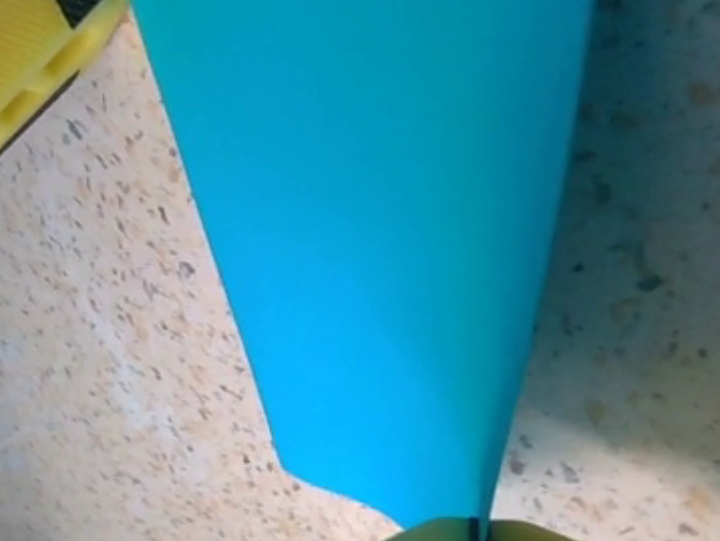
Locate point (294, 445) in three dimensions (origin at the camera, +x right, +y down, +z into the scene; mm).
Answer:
(-13, 35, 161)

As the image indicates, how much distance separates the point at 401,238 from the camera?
112 millimetres

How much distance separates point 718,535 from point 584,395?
0.080 feet

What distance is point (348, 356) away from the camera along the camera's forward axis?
0.439 ft

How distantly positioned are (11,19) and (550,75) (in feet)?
0.264

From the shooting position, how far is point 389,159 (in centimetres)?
10.7

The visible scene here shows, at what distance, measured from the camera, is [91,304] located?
0.685 feet

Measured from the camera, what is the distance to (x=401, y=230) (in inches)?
4.38

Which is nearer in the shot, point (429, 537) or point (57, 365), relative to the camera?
point (429, 537)

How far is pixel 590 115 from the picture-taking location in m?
0.084

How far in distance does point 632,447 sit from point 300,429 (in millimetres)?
75

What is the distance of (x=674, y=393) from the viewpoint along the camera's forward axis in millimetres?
91

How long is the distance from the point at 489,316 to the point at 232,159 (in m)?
0.052

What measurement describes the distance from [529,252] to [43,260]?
16.0cm

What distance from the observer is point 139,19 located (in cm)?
13.3

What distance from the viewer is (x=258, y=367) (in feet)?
0.517

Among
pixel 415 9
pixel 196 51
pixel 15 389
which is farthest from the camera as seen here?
pixel 15 389

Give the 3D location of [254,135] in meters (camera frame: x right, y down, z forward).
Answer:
(-0.016, -0.021, 0.126)

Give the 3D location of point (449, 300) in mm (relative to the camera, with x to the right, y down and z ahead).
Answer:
(13, 4, 110)

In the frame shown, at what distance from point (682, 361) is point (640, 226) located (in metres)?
0.017

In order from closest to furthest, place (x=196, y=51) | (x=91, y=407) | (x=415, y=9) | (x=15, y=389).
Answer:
(x=415, y=9) < (x=196, y=51) < (x=91, y=407) < (x=15, y=389)

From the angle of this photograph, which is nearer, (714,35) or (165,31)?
(714,35)

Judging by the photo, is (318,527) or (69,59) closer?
(69,59)
